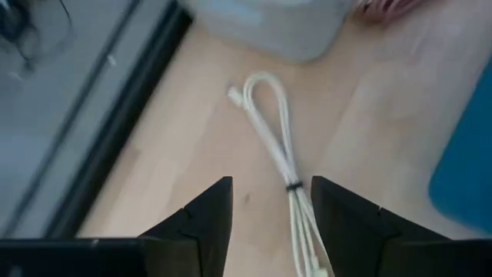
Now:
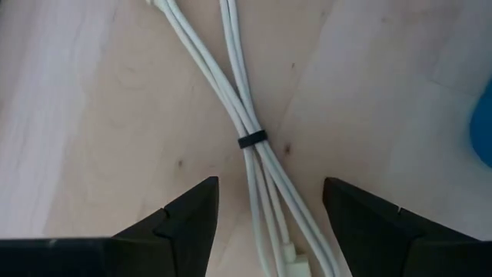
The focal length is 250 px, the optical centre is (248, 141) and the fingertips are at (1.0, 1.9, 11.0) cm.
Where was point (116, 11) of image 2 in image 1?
[217, 105]
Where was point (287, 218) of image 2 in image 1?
[313, 239]
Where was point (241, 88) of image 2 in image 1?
[287, 150]
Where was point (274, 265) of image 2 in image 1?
[305, 274]
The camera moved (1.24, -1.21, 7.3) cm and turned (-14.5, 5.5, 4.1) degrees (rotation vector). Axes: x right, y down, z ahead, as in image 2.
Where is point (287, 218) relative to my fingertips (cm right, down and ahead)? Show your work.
Same point in image 1: (313, 239)
Lens distortion: small
With the camera's turn undone = (313, 239) rotated by (14.5, -5.5, -4.1) degrees = (289, 166)
Shift in y = 166 - 218 = -52 px
Pixels from centre = 166 - 141 = 25 px
Depth = (focal length * move down - pixels from centre * move ahead) / shift = (250 * (-1.21) - 25 * 7.3) / (-52) = (-302.5 - 182.5) / (-52) = -485 / (-52) = 9.3 cm
Right of the camera = (x - centre x) * depth / focal length = (287 - 248) * 9.3 / 250 = 1.5 cm
Down from the camera = (y - centre y) * depth / focal length = (218 - 141) * 9.3 / 250 = 2.9 cm
Offset = (right, down, depth) - fingertips = (1.5, 2.9, 9.3) - (1.0, 1.9, 11.0) = (0.5, 1.0, -1.7) cm
Between the fingers? yes
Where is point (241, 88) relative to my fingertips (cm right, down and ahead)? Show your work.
Same point in image 1: (287, 150)
Lens distortion: small
With the camera's turn undone = (287, 150) rotated by (14.5, -5.5, -4.1) degrees = (262, 84)
Shift in x = 262 - 241 = 21 px
Pixels from centre = 262 - 248 = 14 px
Depth = (focal length * move right - pixels from centre * move ahead) / shift = (250 * 1.24 - 14 * 7.3) / 21 = (310 - 102.2) / 21 = 207.8 / 21 = 9.9 cm
Right of the camera = (x - centre x) * depth / focal length = (241 - 248) * 9.9 / 250 = -0.3 cm
Down from the camera = (y - centre y) * depth / focal length = (88 - 141) * 9.9 / 250 = -2.1 cm
Offset = (right, down, depth) - fingertips = (-0.3, -2.1, 9.9) - (1.0, 1.9, 11.0) = (-1.3, -4.0, -1.1) cm
Between the fingers? no
